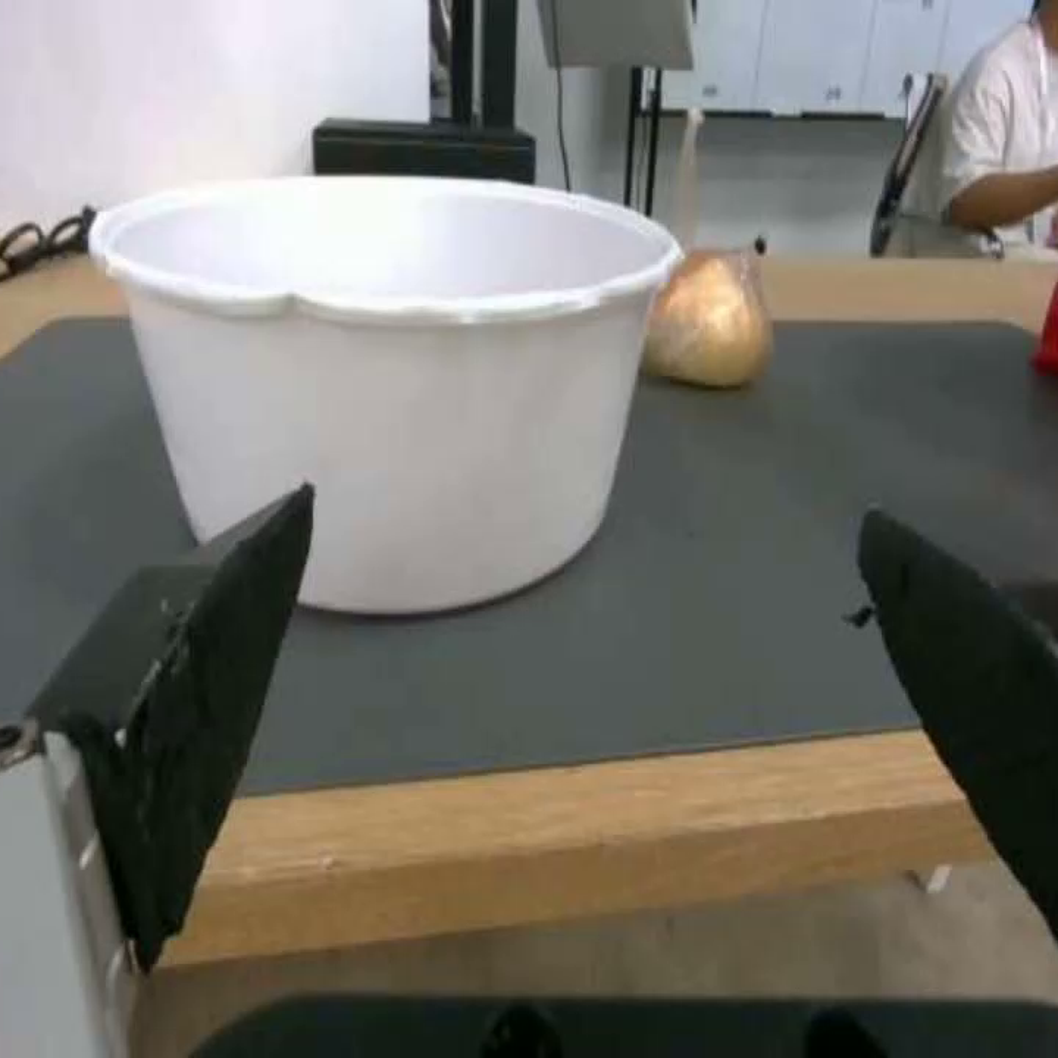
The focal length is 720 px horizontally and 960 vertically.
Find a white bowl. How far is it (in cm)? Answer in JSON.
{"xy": [391, 373], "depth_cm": 21.4}
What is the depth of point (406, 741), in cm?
22.3
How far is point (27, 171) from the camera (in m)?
0.70
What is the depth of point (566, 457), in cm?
25.9
